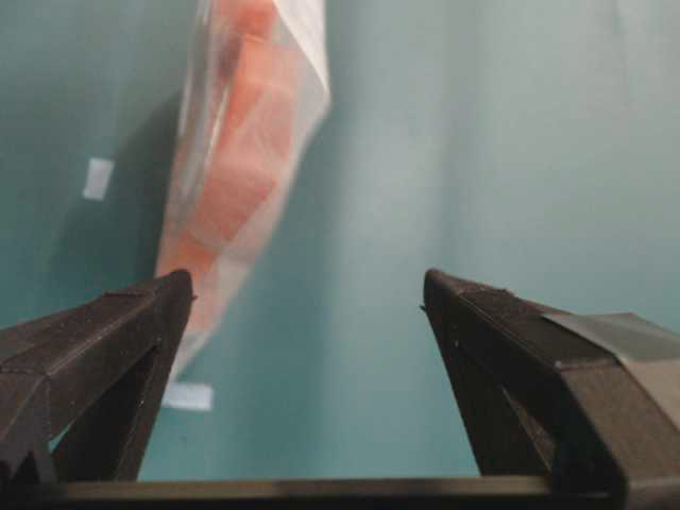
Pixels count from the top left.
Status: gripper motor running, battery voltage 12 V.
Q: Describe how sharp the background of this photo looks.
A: The background is blurry and out of focus.
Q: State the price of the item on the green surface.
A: I can't tell its price from a photo.
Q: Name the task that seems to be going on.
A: Possibly picking up a clear plastic package
Q: Depth reading at the bag at (239, 159)? Use m.
A: 0.179
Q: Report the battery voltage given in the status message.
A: 12 V
